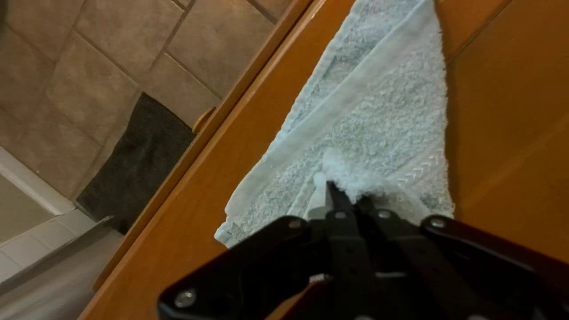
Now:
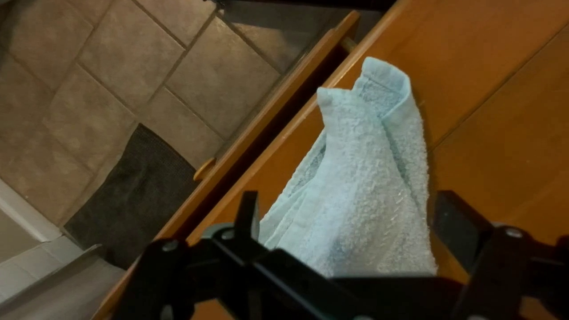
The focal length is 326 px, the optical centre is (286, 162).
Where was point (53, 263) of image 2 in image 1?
[67, 234]
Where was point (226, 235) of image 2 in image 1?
on the gripper
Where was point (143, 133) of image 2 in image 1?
[147, 102]
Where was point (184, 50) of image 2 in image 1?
[183, 11]
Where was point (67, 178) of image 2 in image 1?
[75, 151]
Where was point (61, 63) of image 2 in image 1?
[58, 32]
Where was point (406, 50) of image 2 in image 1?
out of view
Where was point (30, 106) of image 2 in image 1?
[32, 79]
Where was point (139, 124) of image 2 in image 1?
[142, 93]
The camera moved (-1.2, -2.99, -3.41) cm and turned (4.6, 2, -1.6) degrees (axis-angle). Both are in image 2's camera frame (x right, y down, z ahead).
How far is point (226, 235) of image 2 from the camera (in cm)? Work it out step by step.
Match in image 1: it moves with the camera, so can't triangulate
Depth by eye ≈ 11.5 cm
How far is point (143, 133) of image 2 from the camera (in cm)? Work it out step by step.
Match in image 1: (147, 102)
Lens distortion: small
Corrected for the turn = (147, 102) rotated by (-4.6, -2, 1.6) degrees = (136, 124)
Disparity in y = 124 - 133 = -9 px, too small to triangulate
Depth by eye ≈ 122.8 cm
